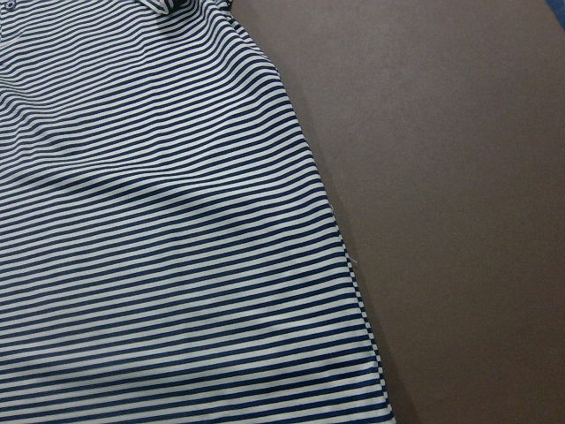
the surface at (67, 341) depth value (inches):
11.1
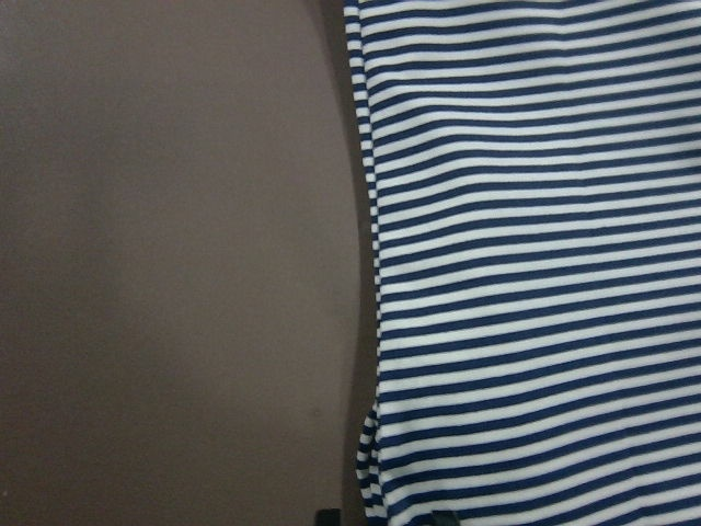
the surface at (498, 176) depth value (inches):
7.2
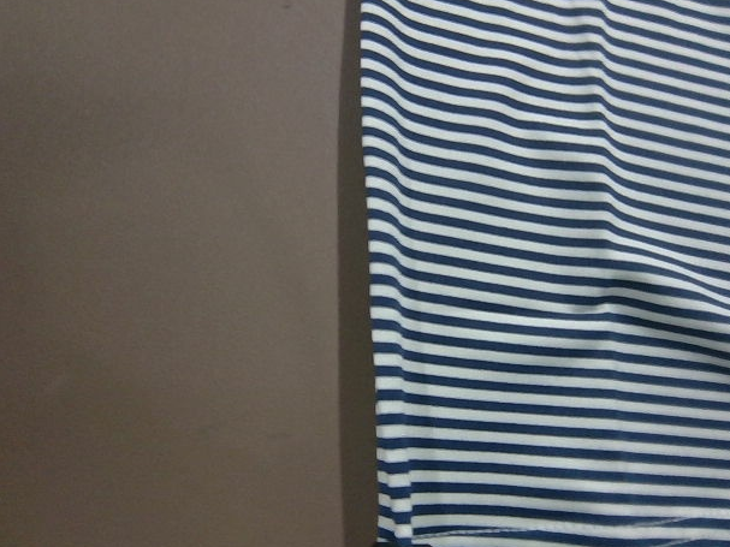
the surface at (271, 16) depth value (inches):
7.1
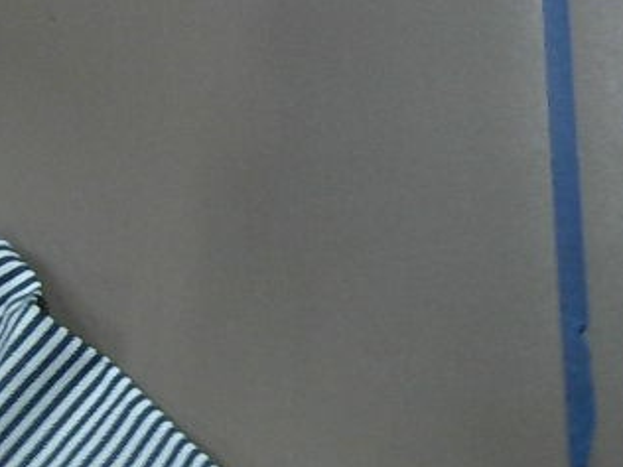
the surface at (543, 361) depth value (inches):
12.2
